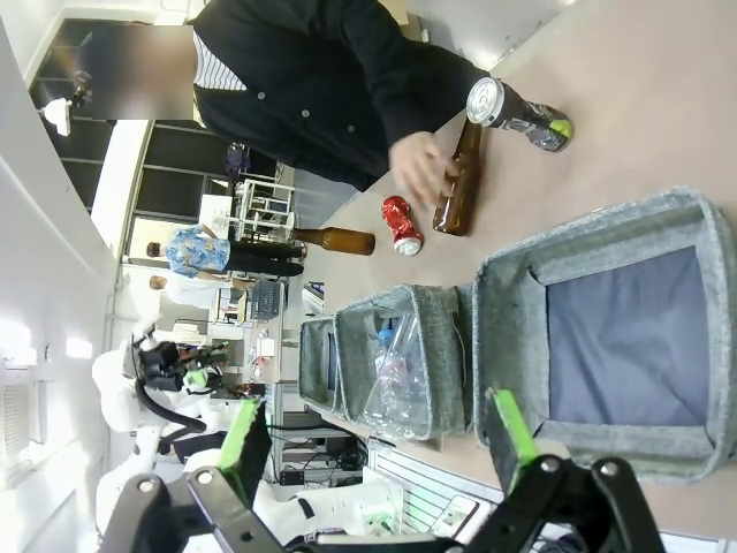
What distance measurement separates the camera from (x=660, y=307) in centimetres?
32.4

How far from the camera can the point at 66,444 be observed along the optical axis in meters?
2.94

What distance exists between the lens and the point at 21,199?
84.24 inches

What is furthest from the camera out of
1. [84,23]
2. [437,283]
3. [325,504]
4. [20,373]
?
[84,23]

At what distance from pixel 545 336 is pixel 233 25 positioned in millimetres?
736

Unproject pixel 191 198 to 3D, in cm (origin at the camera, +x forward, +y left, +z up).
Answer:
(537.9, 248.3, 121.5)

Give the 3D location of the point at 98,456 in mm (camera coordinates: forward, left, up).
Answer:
(3834, 3153, -1994)

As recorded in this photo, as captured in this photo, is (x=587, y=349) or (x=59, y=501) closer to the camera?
(x=587, y=349)

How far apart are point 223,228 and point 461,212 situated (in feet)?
14.52

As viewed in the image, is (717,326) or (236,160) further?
(236,160)

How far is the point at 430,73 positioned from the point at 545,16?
4.223ft

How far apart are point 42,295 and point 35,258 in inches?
13.33

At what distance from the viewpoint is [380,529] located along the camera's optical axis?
0.94 metres

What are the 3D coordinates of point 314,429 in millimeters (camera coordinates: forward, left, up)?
(2310, 315, -835)

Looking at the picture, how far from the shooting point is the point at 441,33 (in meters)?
2.33

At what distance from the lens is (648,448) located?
1.007 feet

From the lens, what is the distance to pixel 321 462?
250.4cm

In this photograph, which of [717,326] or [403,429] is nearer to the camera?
[717,326]

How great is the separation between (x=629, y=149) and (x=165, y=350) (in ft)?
2.64

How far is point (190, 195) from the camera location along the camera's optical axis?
537.4cm

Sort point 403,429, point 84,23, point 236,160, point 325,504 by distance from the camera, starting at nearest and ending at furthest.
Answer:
point 403,429 < point 325,504 < point 84,23 < point 236,160

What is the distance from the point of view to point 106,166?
4716mm

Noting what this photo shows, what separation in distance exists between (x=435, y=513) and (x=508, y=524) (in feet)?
2.88
